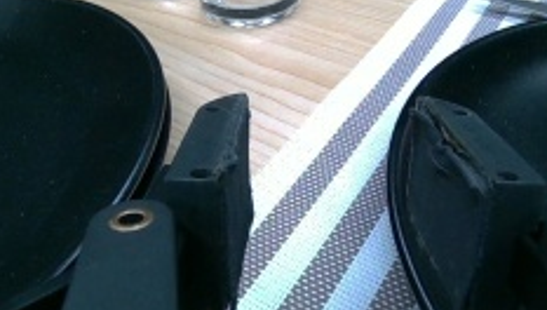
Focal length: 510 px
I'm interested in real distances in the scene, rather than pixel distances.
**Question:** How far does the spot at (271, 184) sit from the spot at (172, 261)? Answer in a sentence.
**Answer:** They're about 12.8 centimeters apart.

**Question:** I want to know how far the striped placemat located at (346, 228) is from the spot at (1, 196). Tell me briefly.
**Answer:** Close to 11.6 centimeters.

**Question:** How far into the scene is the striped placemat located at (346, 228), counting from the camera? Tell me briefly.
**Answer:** Depth: 17.4 centimeters.

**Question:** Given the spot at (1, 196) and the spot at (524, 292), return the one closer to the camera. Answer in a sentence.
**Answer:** The closer one is the spot at (524, 292).

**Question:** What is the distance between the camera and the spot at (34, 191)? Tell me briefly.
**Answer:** Estimated at 17.3 centimeters.

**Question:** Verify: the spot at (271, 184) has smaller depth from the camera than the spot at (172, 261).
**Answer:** No.

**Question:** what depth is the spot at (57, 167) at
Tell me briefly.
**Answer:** 18.0 centimeters, roughly.

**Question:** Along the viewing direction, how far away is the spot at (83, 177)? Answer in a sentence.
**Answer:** The depth is 17.2 centimeters.

